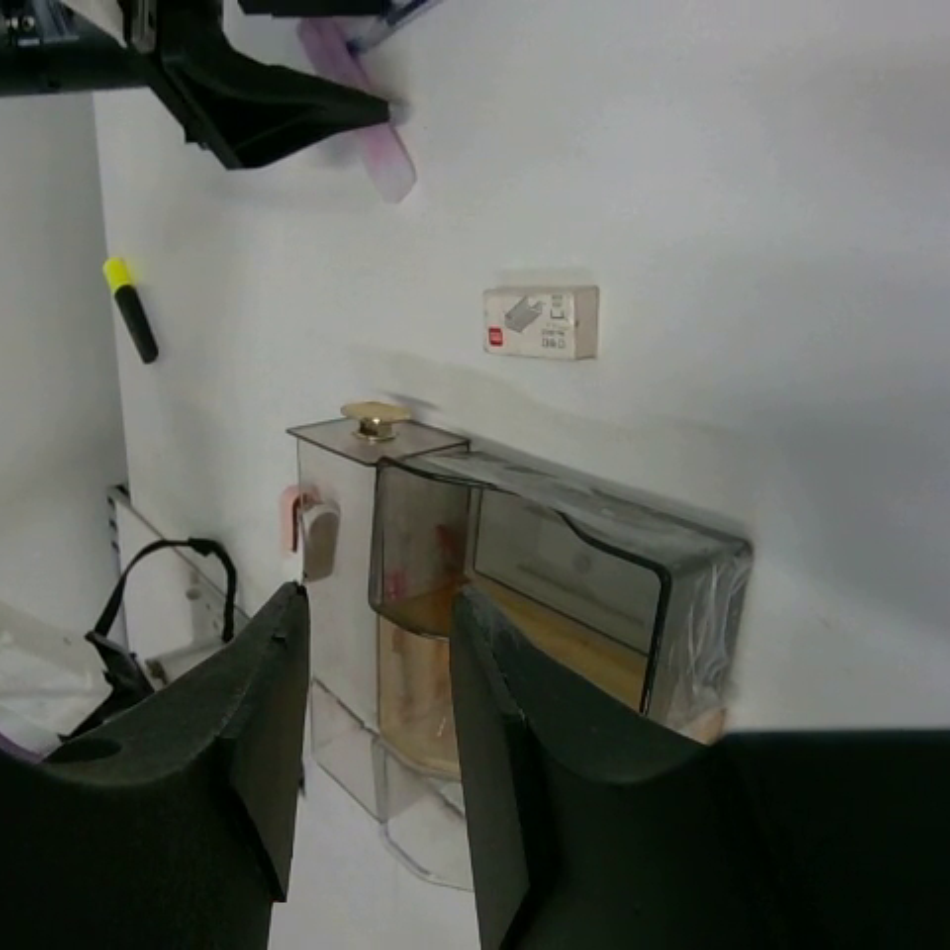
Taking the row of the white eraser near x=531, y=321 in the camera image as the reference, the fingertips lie below it.
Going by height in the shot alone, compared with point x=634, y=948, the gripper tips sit higher.
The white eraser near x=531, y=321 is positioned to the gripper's right.
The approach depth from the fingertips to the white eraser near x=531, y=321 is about 8 inches.
